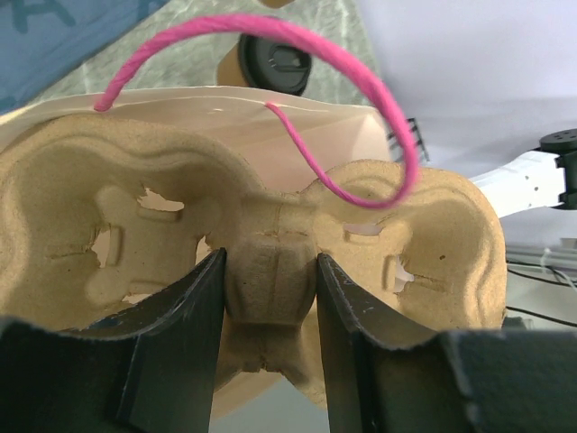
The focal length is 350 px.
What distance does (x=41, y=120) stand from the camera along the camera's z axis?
123 millimetres

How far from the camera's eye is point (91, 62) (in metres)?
0.347

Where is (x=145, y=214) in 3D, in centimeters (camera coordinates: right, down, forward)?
(-6.4, -0.2, 15.9)

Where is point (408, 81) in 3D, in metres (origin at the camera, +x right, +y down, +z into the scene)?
(0.222, -0.250, 0.641)

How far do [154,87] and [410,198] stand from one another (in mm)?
336

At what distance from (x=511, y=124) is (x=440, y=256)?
1.715ft

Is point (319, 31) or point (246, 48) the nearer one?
point (246, 48)

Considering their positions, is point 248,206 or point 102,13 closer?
point 248,206

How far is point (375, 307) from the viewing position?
89 millimetres

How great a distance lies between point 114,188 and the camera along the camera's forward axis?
0.148 metres

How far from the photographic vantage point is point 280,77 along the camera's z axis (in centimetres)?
36.1

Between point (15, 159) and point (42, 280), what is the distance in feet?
0.154

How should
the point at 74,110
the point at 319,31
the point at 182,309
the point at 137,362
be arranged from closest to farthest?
the point at 137,362
the point at 182,309
the point at 74,110
the point at 319,31

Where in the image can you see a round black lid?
(275, 59)

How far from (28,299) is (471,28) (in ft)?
2.061

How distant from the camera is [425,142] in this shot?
693mm

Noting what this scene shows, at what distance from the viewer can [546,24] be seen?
46.6cm

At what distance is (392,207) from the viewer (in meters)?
0.153
